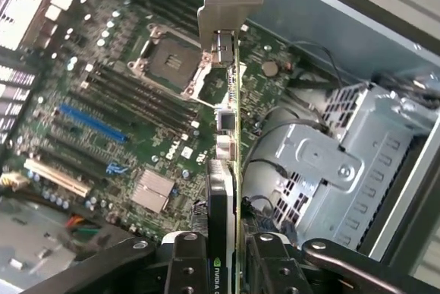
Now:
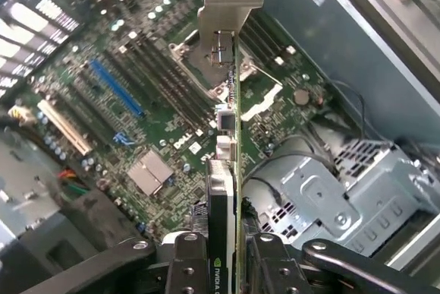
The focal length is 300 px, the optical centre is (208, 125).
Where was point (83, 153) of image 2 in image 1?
[84, 195]
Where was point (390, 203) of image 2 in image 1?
[385, 140]
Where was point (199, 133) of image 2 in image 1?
[185, 137]
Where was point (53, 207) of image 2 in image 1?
[69, 256]
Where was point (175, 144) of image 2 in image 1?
[167, 156]
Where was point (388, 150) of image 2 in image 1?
[366, 90]
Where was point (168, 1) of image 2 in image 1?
[112, 24]
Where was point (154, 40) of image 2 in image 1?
[112, 65]
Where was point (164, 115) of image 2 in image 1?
[146, 132]
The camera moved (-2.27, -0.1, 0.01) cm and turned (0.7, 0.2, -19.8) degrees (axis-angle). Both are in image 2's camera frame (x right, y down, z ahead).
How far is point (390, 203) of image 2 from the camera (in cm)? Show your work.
In image 1: (385, 140)
Lens distortion: small
Corrected for the turn = (385, 140) rotated by (-0.7, -0.2, 19.8) degrees = (368, 202)
Shift in x = 368 − 390 = -22 px
Pixels from centre = 368 − 208 = 160 px
Depth = (focal length × move right − pixels from centre × move ahead) / shift = (300 × (-2.27) − 160 × 0.01) / (-22) = (-681 − 1.6) / (-22) = -682.6 / (-22) = 31.0 cm
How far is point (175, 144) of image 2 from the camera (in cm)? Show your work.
In image 1: (167, 156)
Lens distortion: small
Corrected for the turn = (167, 156) rotated by (-0.7, -0.2, 19.8) degrees = (157, 144)
Shift in x = 157 − 175 = -18 px
Pixels from centre = 157 − 208 = -51 px
Depth = (focal length × move right − pixels from centre × move ahead) / shift = (300 × (-2.27) − (-51) × 0.01) / (-18) = (-681 − (-0.51)) / (-18) = -680.49 / (-18) = 37.8 cm
